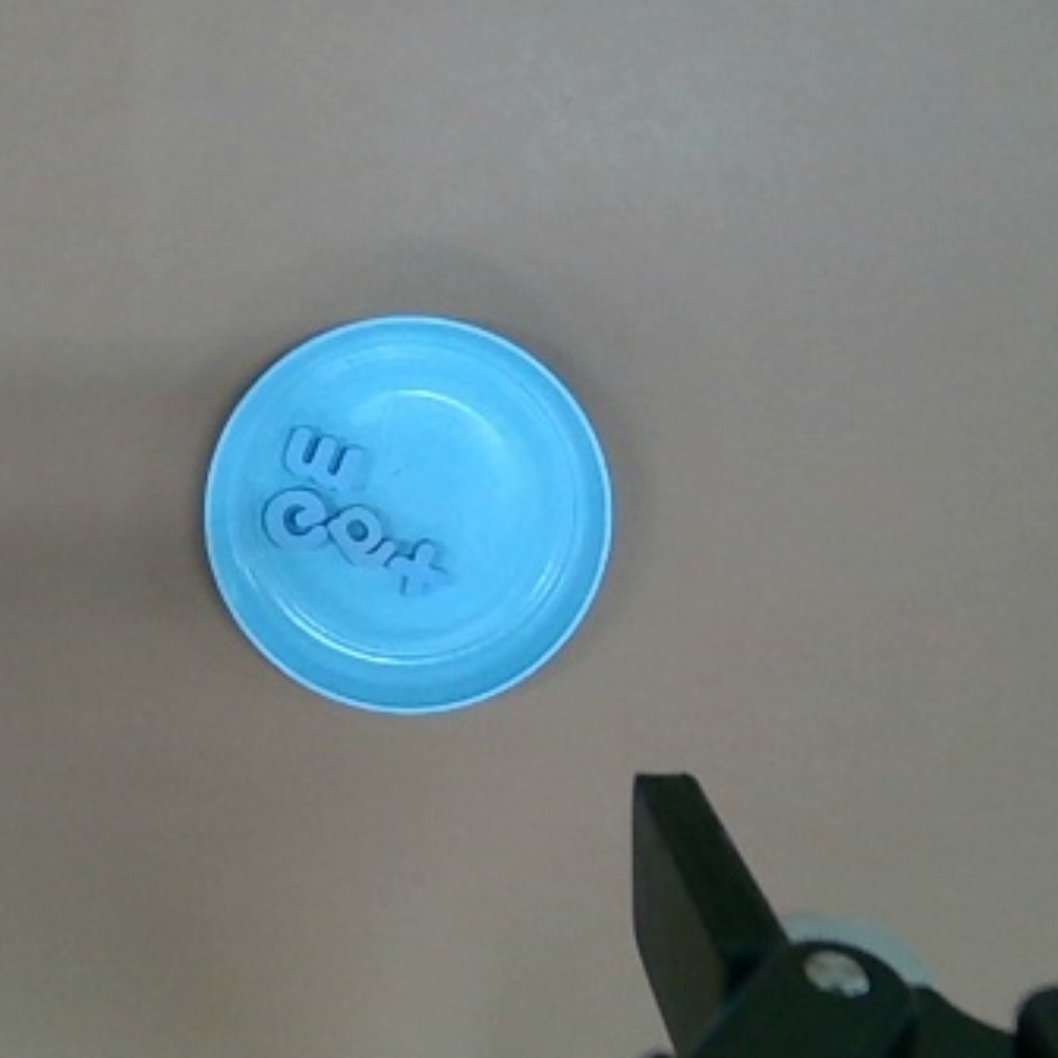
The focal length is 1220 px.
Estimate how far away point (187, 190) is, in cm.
60.2
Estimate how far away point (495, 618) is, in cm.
61.5
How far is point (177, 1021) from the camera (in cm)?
65.0
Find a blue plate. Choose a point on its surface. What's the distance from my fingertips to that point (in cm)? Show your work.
Where the fingertips would meet: pixel (273, 798), depth ~ 16.4 cm
Blue plate: pixel (404, 477), depth ~ 61.2 cm
Forward = object depth - fingertip depth = 61.2 - 16.4 = 44.8 cm
Right of the fingertips ~ 3.6 cm
Down from the fingertips ~ 0.2 cm
Distance = sqrt(forward**2 + right**2 + down**2) = sqrt(44.8**2 + 3.6**2 + 0.2**2) = 44.9 cm
